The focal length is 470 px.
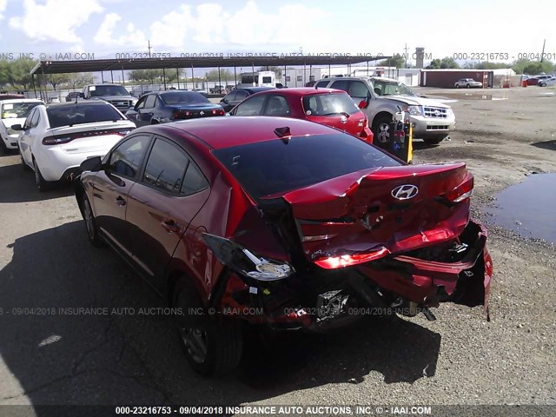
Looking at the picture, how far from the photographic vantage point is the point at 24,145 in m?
10.3

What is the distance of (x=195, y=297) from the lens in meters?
3.15

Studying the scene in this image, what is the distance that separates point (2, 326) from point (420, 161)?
916cm

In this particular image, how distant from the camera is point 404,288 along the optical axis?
293 cm

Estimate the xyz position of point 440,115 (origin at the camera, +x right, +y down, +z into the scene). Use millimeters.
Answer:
(4435, -2557, 12906)

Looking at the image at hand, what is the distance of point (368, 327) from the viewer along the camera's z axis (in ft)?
12.5

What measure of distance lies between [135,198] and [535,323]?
137 inches

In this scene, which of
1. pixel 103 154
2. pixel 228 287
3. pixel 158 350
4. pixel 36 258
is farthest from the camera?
pixel 103 154

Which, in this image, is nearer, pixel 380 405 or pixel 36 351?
pixel 380 405

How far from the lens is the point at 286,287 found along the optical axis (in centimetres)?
279

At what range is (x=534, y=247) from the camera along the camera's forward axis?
545 cm

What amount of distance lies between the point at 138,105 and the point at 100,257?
11.0 metres

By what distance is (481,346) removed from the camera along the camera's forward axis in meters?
3.54

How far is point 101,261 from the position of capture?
5.40 metres

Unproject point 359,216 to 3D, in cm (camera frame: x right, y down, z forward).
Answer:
(50, 5, 288)

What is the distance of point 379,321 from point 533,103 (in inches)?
1281

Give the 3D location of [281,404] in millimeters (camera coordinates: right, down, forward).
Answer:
(19, 1241, 2986)

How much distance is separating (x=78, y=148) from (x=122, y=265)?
4121 millimetres

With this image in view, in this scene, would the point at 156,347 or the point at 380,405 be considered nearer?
the point at 380,405

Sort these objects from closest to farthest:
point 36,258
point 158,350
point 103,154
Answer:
point 158,350
point 36,258
point 103,154

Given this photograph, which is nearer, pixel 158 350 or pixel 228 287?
pixel 228 287

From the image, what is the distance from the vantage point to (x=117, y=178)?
464 cm

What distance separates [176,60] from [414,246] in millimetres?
40621
